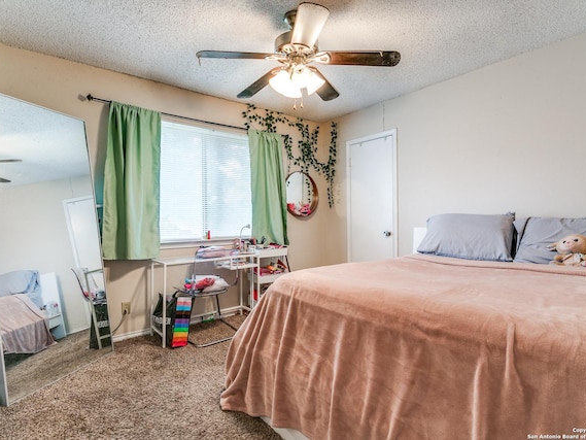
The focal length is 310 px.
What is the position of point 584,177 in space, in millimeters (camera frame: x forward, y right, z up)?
(2320, 2130, 309)

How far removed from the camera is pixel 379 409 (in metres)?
1.12

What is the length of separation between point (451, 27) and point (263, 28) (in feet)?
4.34

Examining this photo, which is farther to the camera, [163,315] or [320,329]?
[163,315]

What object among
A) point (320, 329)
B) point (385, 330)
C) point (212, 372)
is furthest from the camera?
point (212, 372)

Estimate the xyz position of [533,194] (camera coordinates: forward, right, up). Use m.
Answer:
(2.57, 1.96, 0.21)

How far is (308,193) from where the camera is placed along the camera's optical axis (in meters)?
4.27

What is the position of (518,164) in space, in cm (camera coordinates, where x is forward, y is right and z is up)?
(265, 189, 47)

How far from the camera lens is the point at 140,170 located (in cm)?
280

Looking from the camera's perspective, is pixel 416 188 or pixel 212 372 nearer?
pixel 212 372

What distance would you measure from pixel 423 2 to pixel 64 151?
2.69 meters

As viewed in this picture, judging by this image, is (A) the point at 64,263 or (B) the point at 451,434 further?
(A) the point at 64,263

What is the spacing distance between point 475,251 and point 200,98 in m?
2.96

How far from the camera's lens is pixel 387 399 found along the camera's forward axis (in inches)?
43.7

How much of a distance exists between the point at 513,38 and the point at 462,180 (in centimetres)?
117

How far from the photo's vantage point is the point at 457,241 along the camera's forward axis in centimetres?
248

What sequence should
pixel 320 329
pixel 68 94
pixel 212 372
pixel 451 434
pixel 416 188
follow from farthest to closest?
pixel 416 188
pixel 68 94
pixel 212 372
pixel 320 329
pixel 451 434

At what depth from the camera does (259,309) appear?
1692mm

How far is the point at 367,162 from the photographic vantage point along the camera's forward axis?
386 cm

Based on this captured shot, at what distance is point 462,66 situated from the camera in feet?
9.19

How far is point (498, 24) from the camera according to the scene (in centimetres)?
218

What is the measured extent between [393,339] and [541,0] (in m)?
2.27

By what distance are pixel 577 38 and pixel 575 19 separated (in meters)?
0.28
